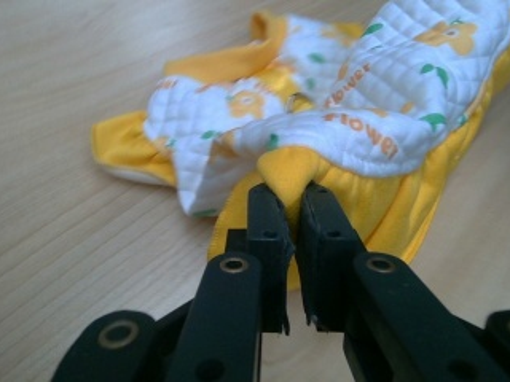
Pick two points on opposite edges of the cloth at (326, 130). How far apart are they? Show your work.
True span ≈ 21.7 cm
Edge pixels: (93, 130), (477, 130)
Span in pixels = 477 − 93 = 384 px
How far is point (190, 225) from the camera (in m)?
0.203
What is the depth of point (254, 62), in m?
0.245
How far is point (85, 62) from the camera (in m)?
0.259
